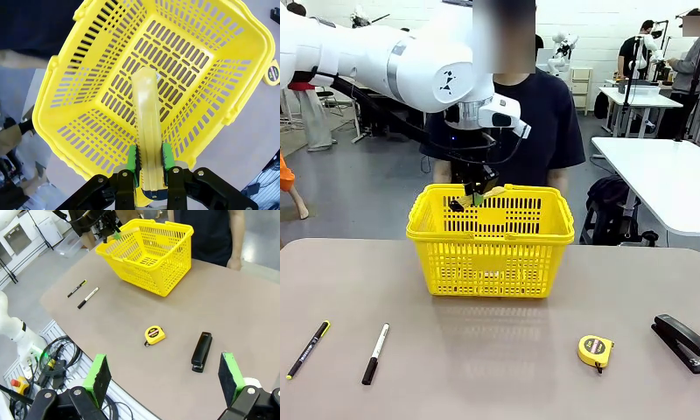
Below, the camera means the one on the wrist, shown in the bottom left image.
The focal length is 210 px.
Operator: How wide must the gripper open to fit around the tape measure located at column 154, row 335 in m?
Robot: 0.06 metres
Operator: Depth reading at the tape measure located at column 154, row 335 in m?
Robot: 0.67 metres
